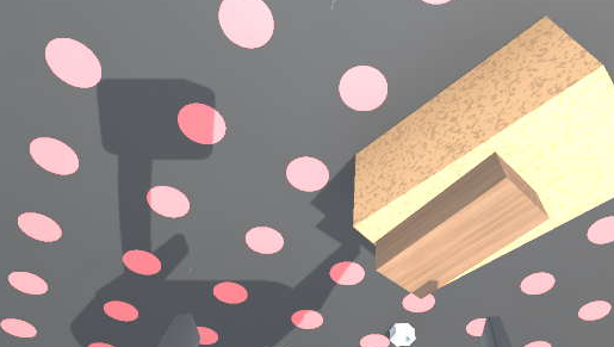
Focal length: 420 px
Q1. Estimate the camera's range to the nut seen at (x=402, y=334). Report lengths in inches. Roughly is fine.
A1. roughly 12 inches

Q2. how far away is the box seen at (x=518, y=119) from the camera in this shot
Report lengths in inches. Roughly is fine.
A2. roughly 5 inches

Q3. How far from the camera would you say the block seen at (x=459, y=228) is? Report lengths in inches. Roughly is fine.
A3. roughly 6 inches

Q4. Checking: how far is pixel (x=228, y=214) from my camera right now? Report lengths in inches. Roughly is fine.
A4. roughly 10 inches

